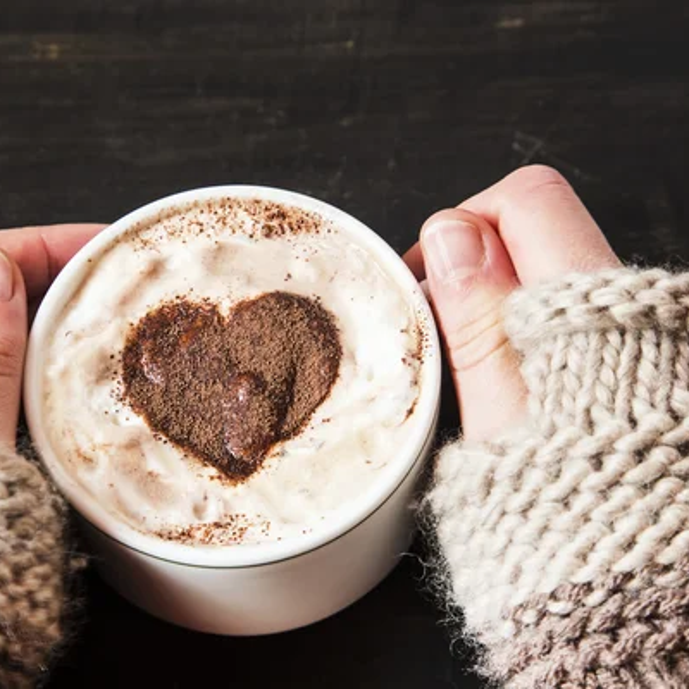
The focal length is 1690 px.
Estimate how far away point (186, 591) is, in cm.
37.7
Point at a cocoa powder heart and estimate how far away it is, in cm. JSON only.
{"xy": [231, 374], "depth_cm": 38.7}
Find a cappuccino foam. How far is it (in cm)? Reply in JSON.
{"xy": [229, 281], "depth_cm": 39.7}
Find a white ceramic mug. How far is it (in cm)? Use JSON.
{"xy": [262, 565], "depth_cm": 36.3}
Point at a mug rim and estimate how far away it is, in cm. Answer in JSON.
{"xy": [250, 550], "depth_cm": 36.2}
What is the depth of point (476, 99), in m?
0.50
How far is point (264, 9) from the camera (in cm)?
51.2
